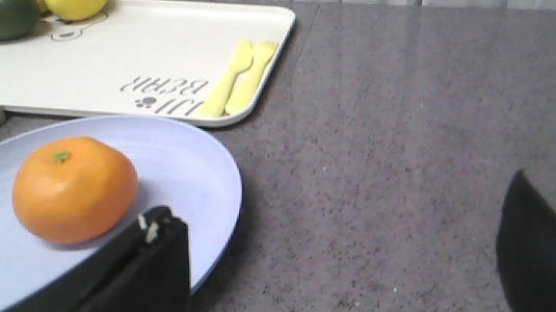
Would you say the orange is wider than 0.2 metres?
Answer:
No.
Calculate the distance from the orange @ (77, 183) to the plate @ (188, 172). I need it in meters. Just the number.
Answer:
0.092
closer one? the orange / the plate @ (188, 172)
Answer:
orange
